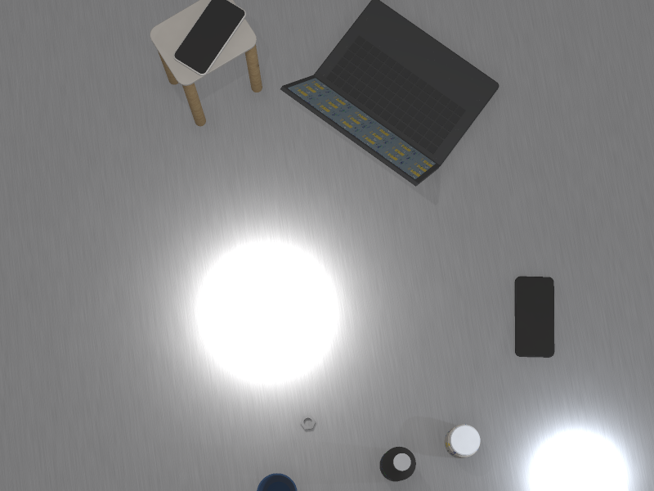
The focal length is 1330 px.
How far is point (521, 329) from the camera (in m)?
2.557
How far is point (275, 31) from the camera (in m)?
2.679
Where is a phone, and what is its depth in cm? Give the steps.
Location: (209, 35)
Edges: (194, 24), (225, 45)
Size in pixels = √((225 - 194)² + (45 - 24)²) = 37 px
Real size ≈ 6.9 cm
Depth = focal length × real size / size in pixels = 1330 × 6.9 / 37 = 248.0 cm
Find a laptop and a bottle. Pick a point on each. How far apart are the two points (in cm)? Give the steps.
Laptop: pixel (396, 92), depth ≈ 264.3 cm
Bottle: pixel (397, 464), depth ≈ 228.8 cm
Difference across the image ≈ 68.1 cm
Depth difference = 264.3 - 228.8 = 35.5 cm
Distance = √(difference across the image² + depth difference²) = √(68.1² + 35.5²) = 76.8 cm
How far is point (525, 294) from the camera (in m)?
2.570
